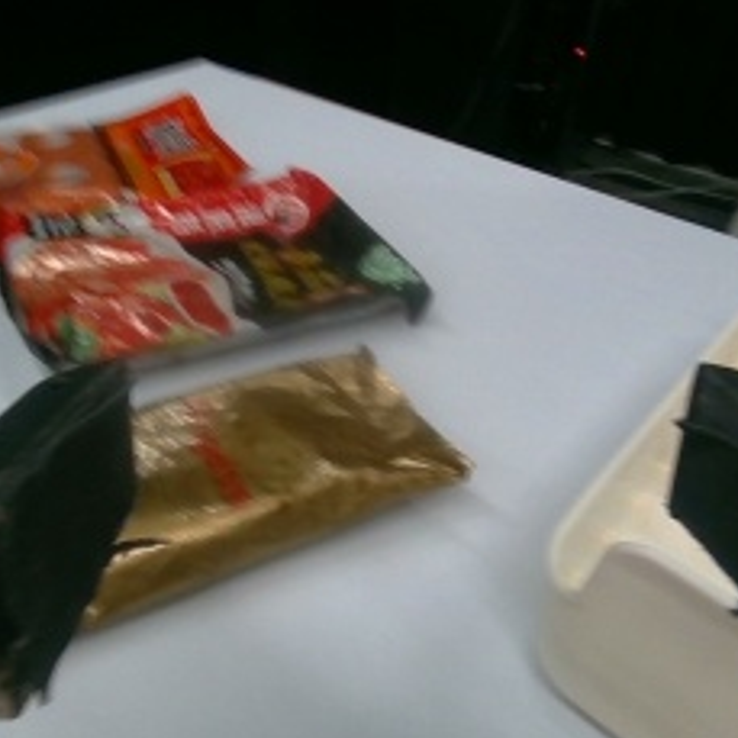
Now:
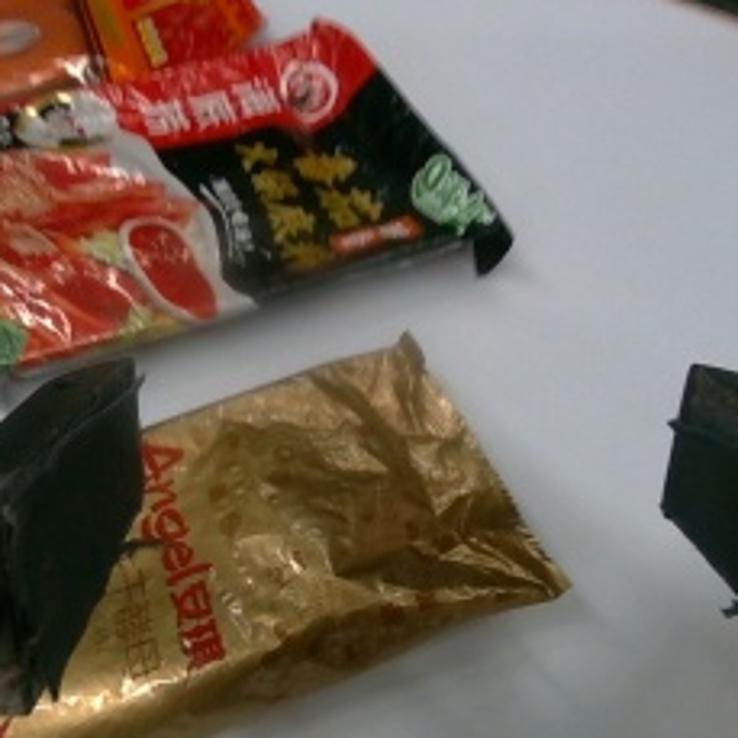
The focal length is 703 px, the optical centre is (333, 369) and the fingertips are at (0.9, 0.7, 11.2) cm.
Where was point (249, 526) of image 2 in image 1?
[263, 442]
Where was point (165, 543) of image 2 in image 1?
[207, 453]
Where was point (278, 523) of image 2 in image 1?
[282, 439]
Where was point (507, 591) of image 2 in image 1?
[433, 475]
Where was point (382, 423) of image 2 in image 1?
[348, 397]
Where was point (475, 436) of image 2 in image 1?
[411, 404]
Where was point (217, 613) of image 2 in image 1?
[245, 485]
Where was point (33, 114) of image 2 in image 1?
[92, 218]
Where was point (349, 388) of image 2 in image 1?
[326, 376]
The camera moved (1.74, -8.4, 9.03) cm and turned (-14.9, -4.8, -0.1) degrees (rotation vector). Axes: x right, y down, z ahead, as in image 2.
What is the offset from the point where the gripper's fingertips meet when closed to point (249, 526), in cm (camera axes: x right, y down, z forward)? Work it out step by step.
In image 1: (263, 442)
Lens distortion: small
Without the rotation = (263, 442) rotated by (14.9, 4.8, 0.1) degrees = (322, 258)
Shift in y = 258 - 526 = -268 px
Pixels from centre = 258 - 369 = -111 px
Depth = (focal length * move down - pixels from centre * move ahead) / shift = (703 * (-8.4) - (-111) * 9.03) / (-268) = (-5905.2 - (-1002.33)) / (-268) = -4902.87 / (-268) = 18.3 cm
Right of the camera = (x - centre x) * depth / focal length = (249 - 333) * 18.3 / 703 = -2.2 cm
Down from the camera = (y - centre y) * depth / focal length = (526 - 369) * 18.3 / 703 = 4.1 cm
Offset = (right, down, depth) - fingertips = (-2.2, 4.1, 18.3) - (0.9, 0.7, 11.2) = (-3.1, 3.4, 7.1) cm
Between the fingers? no
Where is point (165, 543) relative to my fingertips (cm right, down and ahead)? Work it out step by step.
In image 1: (207, 453)
Lens distortion: small
Without the rotation = (207, 453) rotated by (14.9, 4.8, 0.1) degrees = (267, 269)
Shift in y = 269 - 543 = -274 px
Pixels from centre = 269 - 369 = -100 px
Depth = (focal length * move down - pixels from centre * move ahead) / shift = (703 * (-8.4) - (-100) * 9.03) / (-274) = (-5905.2 - (-903)) / (-274) = -5002.2 / (-274) = 18.3 cm
Right of the camera = (x - centre x) * depth / focal length = (165 - 333) * 18.3 / 703 = -4.4 cm
Down from the camera = (y - centre y) * depth / focal length = (543 - 369) * 18.3 / 703 = 4.5 cm
Offset = (right, down, depth) - fingertips = (-4.4, 4.5, 18.3) - (0.9, 0.7, 11.2) = (-5.3, 3.8, 7.1) cm
Between the fingers? no
